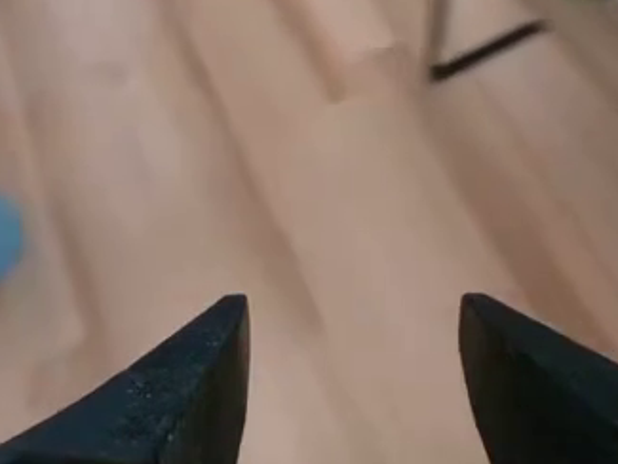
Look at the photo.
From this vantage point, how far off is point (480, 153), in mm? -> Estimated at 398 mm.
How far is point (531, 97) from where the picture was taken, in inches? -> That's 16.0 in.
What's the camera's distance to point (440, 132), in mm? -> Depth: 408 mm.
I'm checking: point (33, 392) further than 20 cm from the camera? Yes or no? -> Yes.
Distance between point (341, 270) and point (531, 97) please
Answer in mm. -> roughly 173 mm
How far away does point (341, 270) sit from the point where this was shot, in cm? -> Estimated at 38.2 cm.
